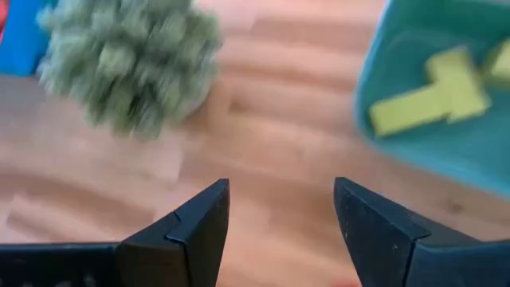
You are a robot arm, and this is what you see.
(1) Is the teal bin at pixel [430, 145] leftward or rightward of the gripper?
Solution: Right.
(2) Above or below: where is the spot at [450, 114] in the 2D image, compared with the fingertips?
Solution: Above.
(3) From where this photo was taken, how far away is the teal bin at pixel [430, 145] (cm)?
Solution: 24 centimetres.
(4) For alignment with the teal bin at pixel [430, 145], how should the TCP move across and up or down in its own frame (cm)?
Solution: Right: 15 centimetres, then down: 3 centimetres.
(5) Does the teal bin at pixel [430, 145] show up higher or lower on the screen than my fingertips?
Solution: Higher.
